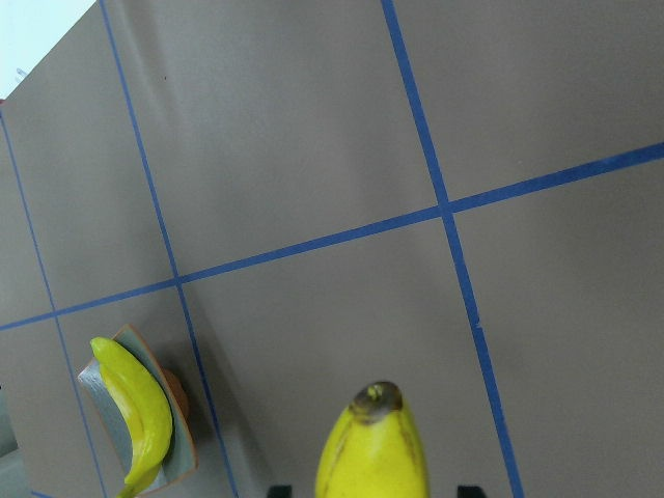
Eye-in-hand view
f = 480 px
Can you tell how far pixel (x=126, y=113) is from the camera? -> 65.9 cm
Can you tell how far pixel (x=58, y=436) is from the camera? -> 98.6 cm
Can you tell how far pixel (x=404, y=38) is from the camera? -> 40.8 cm
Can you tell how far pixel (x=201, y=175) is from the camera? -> 58.9 cm
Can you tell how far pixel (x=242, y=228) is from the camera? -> 56.3 cm
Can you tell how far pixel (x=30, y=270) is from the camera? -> 92.7 cm
